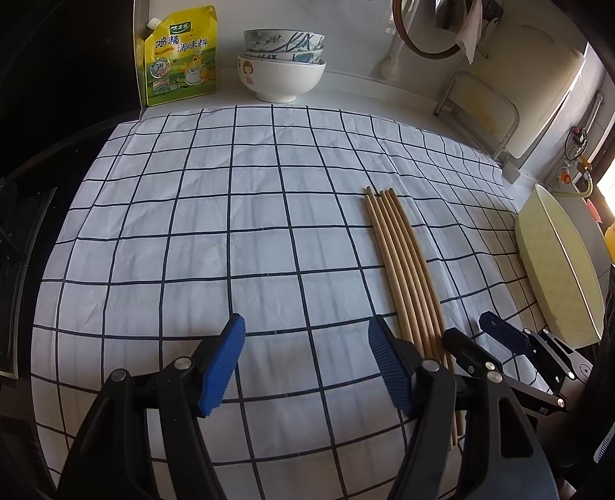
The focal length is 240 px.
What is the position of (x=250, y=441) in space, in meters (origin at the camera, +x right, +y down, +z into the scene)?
(-0.031, 0.102, 0.099)

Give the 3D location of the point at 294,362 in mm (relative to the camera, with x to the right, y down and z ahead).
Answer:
(-7, 61, 130)

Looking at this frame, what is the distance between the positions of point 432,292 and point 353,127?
9.39 inches

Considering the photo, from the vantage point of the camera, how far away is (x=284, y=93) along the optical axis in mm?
284

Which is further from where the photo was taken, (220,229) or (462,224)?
(462,224)

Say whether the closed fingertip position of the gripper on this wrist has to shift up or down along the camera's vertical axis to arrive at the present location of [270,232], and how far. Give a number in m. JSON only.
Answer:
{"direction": "up", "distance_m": 0.054}

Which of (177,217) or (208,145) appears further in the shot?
(208,145)

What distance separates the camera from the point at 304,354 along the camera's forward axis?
0.133 m

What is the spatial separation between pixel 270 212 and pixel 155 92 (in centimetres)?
33.2

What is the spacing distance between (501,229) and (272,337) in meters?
0.341

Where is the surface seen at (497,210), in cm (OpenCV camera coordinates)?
(30.6, -7.6, 27.9)

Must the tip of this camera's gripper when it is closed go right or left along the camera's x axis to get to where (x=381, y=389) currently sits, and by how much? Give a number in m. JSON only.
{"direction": "right", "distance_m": 0.048}

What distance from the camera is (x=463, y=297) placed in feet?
0.586

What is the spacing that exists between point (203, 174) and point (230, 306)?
0.428ft

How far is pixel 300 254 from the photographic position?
169 millimetres

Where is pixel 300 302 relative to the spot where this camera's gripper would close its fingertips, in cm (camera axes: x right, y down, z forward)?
(-0.4, -0.6, 2.0)

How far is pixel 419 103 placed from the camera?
448mm

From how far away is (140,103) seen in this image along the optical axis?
237 millimetres

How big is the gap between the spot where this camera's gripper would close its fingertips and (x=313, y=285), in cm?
3.3

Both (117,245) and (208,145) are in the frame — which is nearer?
(117,245)

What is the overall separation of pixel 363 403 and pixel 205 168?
233mm

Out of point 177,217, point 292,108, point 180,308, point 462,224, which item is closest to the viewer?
point 180,308

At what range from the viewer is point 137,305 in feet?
0.407

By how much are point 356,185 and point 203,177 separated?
14.7cm

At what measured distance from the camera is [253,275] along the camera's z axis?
15.4 centimetres

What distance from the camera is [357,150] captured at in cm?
26.0

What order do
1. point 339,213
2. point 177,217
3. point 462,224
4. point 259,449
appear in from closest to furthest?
1. point 259,449
2. point 177,217
3. point 339,213
4. point 462,224
